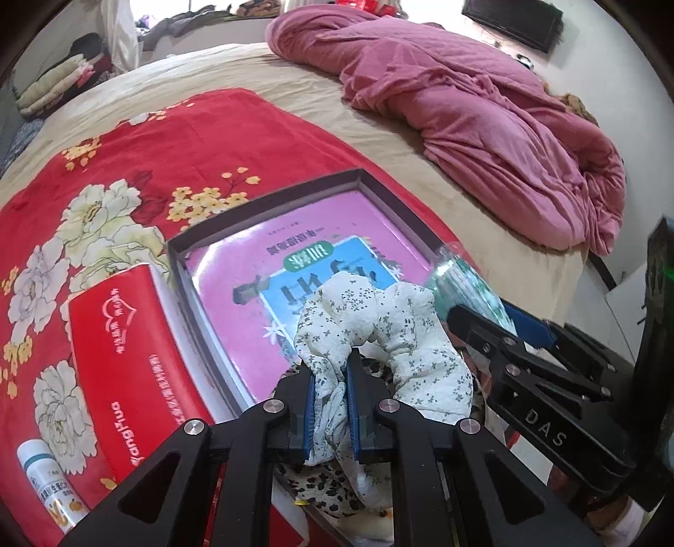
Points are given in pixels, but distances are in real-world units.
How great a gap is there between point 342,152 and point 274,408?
13.65 inches

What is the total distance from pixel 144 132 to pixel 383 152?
42.9cm

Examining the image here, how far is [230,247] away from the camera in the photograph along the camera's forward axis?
22.4 centimetres

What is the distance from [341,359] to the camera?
102 mm

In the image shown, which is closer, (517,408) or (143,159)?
(517,408)

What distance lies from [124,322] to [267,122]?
0.390 m

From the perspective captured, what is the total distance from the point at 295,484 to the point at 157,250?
0.786 ft

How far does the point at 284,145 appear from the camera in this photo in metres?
0.330

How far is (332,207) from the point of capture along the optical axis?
0.269 metres

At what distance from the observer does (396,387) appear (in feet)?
0.336

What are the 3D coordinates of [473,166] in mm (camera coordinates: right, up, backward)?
(208, 180, -313)

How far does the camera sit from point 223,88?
0.471 m

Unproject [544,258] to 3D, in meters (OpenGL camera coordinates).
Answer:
(0.353, 0.050, -0.325)

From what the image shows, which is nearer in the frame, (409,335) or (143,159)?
(409,335)

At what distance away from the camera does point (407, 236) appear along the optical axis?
0.874 ft

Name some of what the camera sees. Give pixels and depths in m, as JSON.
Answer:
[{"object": "floral cloth", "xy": [379, 337], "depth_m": 0.109}]

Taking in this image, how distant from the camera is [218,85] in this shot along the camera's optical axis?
1.585ft

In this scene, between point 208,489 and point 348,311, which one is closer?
point 208,489
